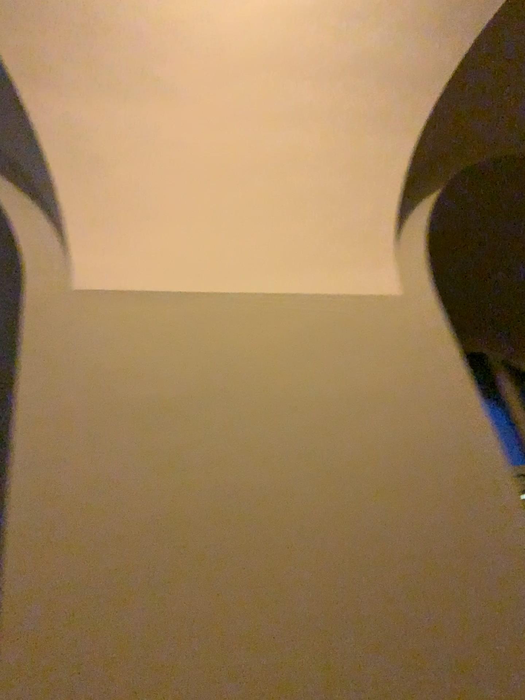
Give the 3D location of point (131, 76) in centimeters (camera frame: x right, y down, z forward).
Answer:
(-51, -104, 227)

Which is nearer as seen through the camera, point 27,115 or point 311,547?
point 311,547

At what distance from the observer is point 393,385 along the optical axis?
210 cm

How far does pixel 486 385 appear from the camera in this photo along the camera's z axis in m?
4.27

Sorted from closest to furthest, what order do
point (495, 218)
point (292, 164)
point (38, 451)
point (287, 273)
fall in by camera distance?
1. point (38, 451)
2. point (287, 273)
3. point (292, 164)
4. point (495, 218)

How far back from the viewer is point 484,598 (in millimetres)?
1709

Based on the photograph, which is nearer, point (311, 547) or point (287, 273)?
point (311, 547)

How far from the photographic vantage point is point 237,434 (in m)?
1.83

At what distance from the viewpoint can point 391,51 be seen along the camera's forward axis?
2545mm

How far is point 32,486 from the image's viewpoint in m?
1.59

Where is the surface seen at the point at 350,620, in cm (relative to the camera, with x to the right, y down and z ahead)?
(24, 75, 158)

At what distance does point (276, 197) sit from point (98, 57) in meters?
0.86

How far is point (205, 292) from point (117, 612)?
1120 mm

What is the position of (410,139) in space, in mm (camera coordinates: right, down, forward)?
(673, -919, 2629)

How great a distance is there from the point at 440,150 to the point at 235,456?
6.88 ft

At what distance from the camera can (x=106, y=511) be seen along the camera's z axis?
5.23 feet

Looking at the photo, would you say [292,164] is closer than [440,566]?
No

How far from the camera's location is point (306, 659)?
1.50m

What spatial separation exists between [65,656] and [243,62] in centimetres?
217

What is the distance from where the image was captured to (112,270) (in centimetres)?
210

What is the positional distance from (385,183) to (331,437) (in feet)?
4.16

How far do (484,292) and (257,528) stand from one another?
2960 millimetres

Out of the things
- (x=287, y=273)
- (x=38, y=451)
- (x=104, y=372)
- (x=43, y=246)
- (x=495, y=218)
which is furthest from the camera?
(x=495, y=218)
